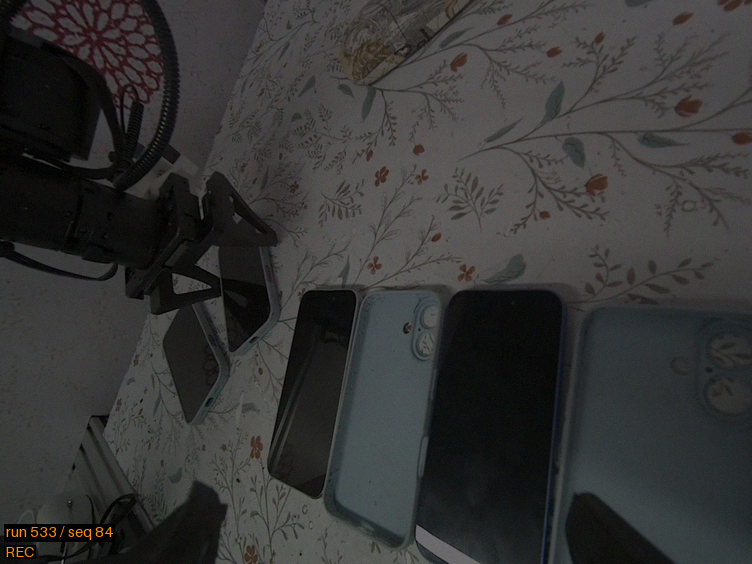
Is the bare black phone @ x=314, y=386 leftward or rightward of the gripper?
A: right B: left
B: left
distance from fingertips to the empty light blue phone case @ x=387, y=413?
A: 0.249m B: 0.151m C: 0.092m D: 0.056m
B: 0.151m
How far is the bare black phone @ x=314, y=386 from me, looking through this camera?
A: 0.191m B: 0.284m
B: 0.284m
